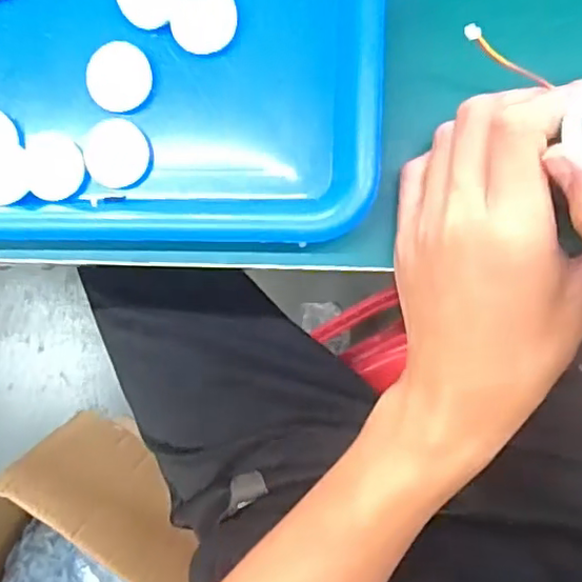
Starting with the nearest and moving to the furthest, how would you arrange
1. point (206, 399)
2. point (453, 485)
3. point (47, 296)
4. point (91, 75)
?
point (453, 485), point (91, 75), point (206, 399), point (47, 296)

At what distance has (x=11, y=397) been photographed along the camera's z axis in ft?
3.65

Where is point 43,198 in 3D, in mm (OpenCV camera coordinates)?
(-125, -46, 326)

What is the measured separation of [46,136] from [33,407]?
2.929 ft

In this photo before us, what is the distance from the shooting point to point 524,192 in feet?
0.81

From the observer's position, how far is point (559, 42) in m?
0.32

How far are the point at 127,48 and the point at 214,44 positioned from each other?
0.137 ft

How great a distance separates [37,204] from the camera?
327 millimetres

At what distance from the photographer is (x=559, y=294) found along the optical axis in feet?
0.84

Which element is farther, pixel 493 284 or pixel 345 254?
pixel 345 254

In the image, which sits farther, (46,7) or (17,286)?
(17,286)

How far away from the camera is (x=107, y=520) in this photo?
2.281ft

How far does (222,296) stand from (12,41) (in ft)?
0.94

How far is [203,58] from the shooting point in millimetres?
321

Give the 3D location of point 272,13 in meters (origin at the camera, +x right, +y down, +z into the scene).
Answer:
(-0.010, -0.132, 0.319)

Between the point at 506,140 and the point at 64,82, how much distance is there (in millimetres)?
212

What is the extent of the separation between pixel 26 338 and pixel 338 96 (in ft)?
3.10

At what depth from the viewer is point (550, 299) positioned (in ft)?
0.84

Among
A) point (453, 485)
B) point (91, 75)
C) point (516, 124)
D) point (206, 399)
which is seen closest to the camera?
point (516, 124)

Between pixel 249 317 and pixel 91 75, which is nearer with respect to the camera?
pixel 91 75

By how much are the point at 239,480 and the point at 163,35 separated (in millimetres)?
308

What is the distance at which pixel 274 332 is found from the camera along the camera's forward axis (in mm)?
575

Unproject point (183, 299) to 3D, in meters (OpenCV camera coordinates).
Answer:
(-0.095, 0.008, 0.564)
